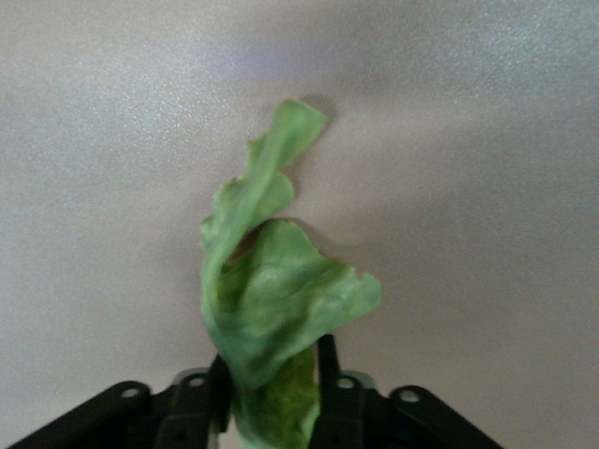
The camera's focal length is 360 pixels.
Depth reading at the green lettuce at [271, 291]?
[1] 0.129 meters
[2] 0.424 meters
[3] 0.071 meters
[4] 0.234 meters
[1]
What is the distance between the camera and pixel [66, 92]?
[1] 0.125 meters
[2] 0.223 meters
[1]
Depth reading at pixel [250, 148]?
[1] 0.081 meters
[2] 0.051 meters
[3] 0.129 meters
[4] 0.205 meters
[3]
